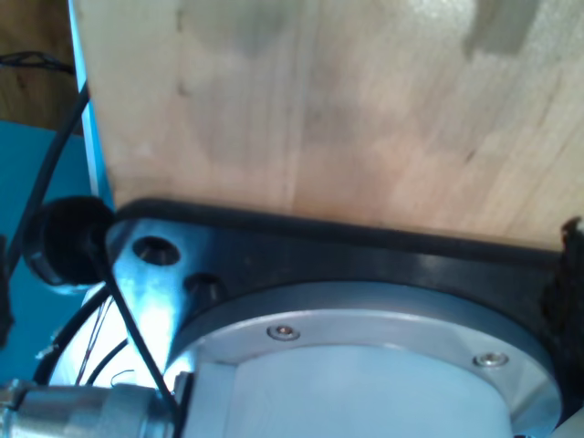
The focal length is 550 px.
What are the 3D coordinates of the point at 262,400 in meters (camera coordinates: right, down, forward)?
(-0.007, 0.043, 0.136)

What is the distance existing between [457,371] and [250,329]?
2.13 inches

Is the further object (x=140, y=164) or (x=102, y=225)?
(x=102, y=225)

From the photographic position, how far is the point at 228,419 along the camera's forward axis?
5.50 inches

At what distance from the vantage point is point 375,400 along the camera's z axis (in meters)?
0.130

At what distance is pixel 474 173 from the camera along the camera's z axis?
0.393 ft

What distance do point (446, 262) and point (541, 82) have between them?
0.155 feet

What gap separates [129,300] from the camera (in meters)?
0.158

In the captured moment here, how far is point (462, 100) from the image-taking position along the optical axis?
0.349 feet

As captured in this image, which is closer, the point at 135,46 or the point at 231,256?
the point at 135,46

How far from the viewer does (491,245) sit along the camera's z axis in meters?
0.135

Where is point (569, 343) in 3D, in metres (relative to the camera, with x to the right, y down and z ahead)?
(0.059, 0.025, 0.117)

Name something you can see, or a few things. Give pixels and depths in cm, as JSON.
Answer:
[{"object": "grey round flange", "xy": [366, 366], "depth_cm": 13.6}, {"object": "black plate", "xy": [347, 246], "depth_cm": 13.3}]

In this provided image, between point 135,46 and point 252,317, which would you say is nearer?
point 135,46

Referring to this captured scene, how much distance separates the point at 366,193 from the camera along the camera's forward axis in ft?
0.416

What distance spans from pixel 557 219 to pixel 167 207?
9.1 cm

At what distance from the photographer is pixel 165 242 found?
0.458 feet

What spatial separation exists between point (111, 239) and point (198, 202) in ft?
0.080
